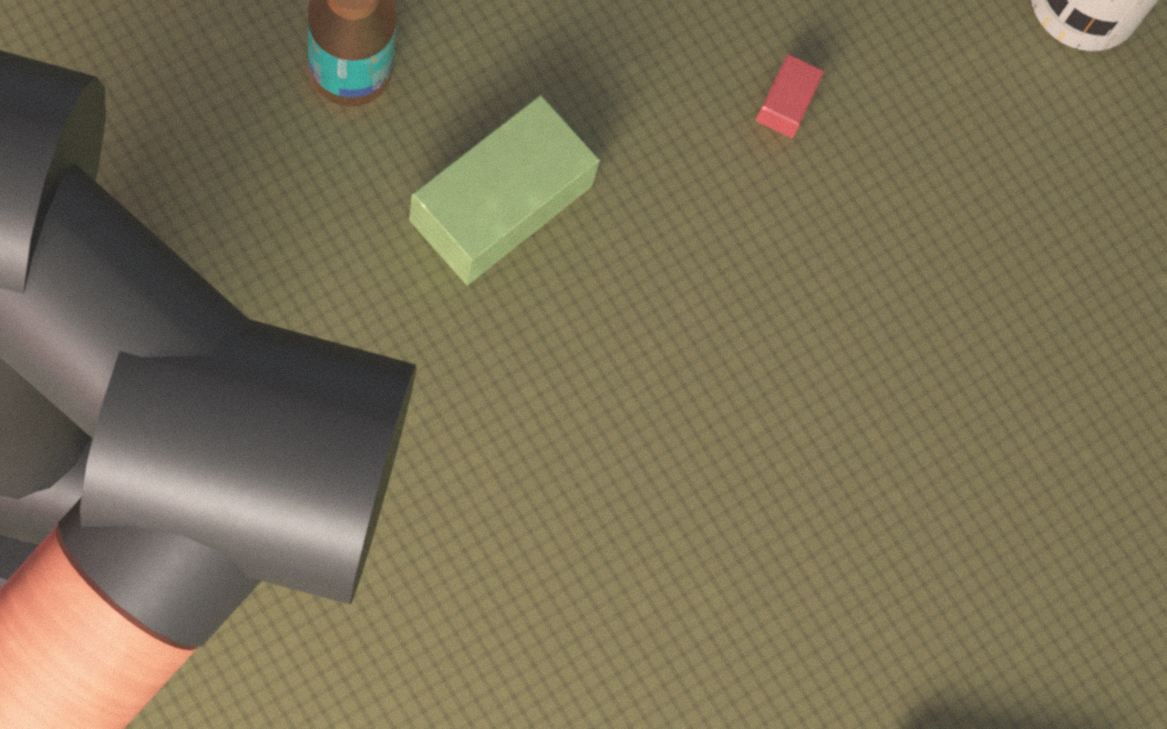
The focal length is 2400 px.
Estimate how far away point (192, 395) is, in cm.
88.4
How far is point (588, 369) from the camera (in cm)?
141.0
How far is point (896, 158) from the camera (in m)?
1.469
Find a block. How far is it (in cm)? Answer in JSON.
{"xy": [503, 189], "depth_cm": 138.7}
